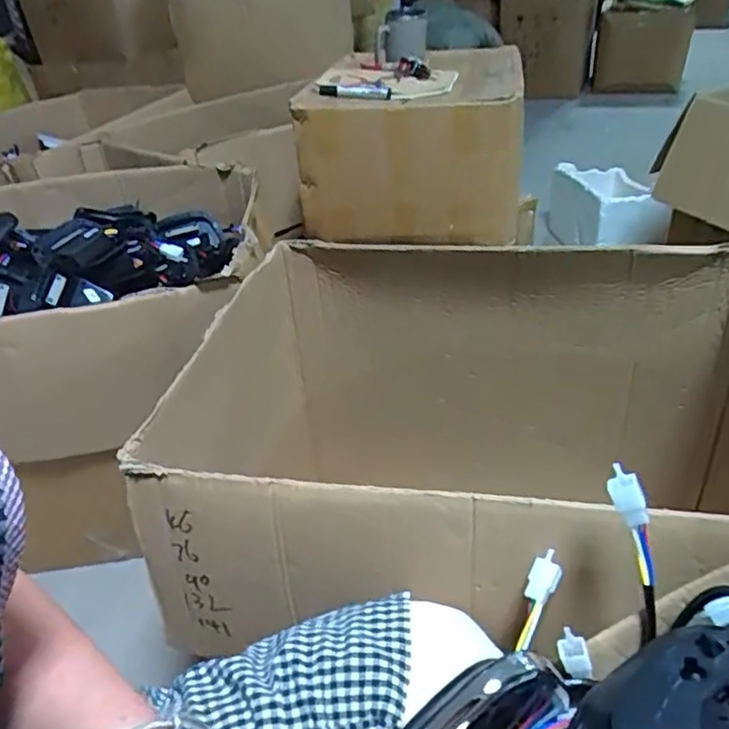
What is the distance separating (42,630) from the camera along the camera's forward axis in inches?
12.57

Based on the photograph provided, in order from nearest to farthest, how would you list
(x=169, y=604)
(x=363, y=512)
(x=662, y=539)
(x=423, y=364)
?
(x=662, y=539)
(x=363, y=512)
(x=169, y=604)
(x=423, y=364)

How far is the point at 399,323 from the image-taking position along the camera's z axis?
0.94 metres

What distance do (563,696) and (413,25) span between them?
1.27 metres

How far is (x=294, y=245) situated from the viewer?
885 millimetres

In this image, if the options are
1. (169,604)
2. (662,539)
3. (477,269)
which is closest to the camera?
(662,539)

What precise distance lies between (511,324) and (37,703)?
29.21 inches

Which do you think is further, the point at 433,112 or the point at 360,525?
the point at 433,112

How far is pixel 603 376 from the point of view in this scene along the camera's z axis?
0.91 meters

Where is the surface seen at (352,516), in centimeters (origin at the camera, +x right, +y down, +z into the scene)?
(-0.9, 11.9, 50.3)

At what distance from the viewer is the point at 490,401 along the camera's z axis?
3.190 ft

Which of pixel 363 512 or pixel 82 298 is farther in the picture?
pixel 82 298

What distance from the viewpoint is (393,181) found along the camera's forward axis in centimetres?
110.6

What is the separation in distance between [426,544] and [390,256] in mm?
475

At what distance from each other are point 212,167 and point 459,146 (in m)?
0.49

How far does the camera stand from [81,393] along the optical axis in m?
0.84

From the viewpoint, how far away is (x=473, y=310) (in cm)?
90.8

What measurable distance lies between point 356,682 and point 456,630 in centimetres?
10.4

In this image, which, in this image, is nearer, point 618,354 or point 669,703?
point 669,703

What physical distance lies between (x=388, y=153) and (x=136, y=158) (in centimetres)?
60.3

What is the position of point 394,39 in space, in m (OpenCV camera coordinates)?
(0.065, -0.703, 1.392)

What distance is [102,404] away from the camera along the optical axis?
841 millimetres

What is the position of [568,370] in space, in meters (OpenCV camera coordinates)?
(0.293, 0.009, 0.926)
